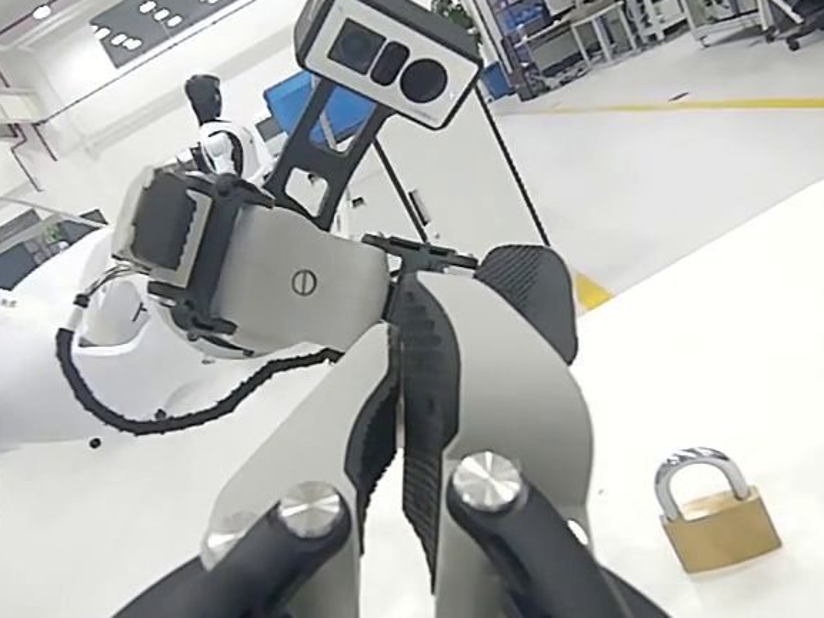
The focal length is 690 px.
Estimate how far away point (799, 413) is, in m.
0.385
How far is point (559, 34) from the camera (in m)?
5.835
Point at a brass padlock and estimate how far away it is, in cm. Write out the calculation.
Pixel: (716, 530)
Endpoints: (666, 529), (753, 489)
Size in pixels = √((753 − 666)² + (529 − 489)²) = 96 px
Actual size ≈ 4.2 cm
Depth = focal length × actual size ÷ size in pixels = 690 × 4.2 ÷ 96 = 30.2 cm
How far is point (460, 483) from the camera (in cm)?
9.3
